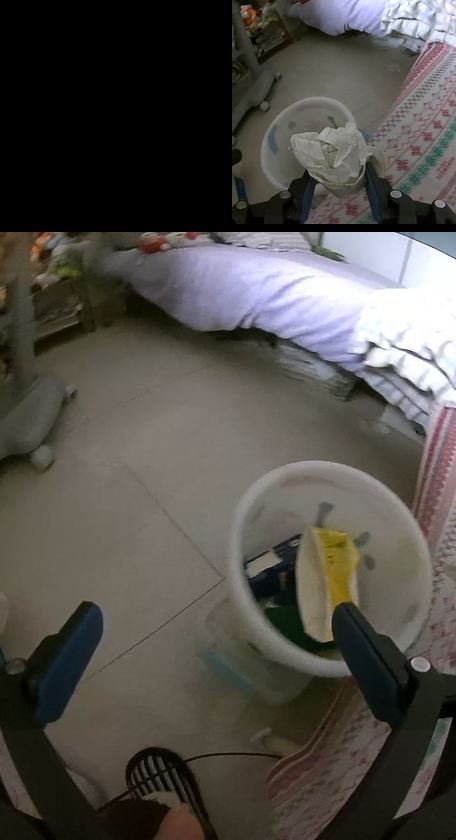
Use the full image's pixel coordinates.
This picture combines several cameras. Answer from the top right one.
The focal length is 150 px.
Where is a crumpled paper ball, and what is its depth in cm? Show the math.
Pixel: (334, 156)
Edges: (310, 176), (362, 136)
Size in pixels = sqrt((362 - 310)^2 + (176 - 136)^2) = 66 px
True size ≈ 4.8 cm
Distance from the camera = focal length * true size / size in pixels = 150 * 4.8 / 66 = 10.9 cm
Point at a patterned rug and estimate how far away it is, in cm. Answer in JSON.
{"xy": [448, 152], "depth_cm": 16.4}
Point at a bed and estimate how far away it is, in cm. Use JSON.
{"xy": [387, 6], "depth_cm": 35.2}
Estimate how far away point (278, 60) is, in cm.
118.3
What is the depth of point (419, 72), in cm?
25.1
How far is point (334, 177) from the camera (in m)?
0.100
